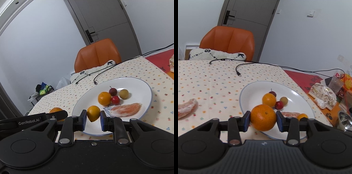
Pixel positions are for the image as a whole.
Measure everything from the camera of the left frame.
<question>Along the optical axis, what's the offset from pixel 74,85 to pixel 107,4? Answer in feet. Just the number.</question>
<answer>2.2</answer>
<question>quick check: the plate seen at 137,81 or the small yellow fruit seen at 93,113 closer to cam?</question>
<answer>small yellow fruit</answer>
<question>Estimate how far the plate seen at 137,81 lies from the small yellow fruit seen at 93,113 in the physical scene. Answer in feet. Just the number.</question>
<answer>0.6</answer>
<question>Does pixel 17,113 lie beyond 5 ft of the camera? Reply YES or NO.</question>
<answer>YES</answer>
<question>Distance between pixel 17,113 and pixel 74,85 please
Answer in feet. Just the number.</question>
<answer>8.6</answer>
